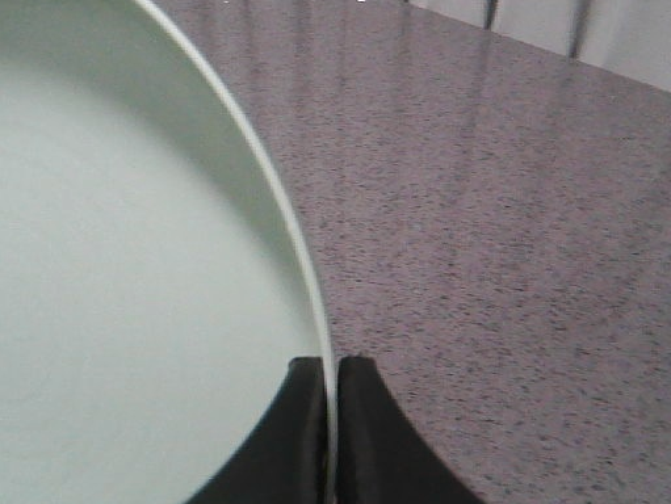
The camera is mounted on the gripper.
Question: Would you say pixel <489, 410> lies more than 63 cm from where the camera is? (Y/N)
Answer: N

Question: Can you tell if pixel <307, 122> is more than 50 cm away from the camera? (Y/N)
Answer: Y

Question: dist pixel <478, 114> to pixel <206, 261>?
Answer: I'd say 48.9 cm.

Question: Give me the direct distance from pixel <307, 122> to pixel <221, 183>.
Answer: Around 48.3 cm, point to point.

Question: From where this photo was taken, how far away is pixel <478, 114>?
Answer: That's 58.5 cm.

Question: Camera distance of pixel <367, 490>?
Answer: That's 7.7 cm.

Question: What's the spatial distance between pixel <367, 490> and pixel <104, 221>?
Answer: About 9.5 cm.

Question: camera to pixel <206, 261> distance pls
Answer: Depth: 13.9 cm.

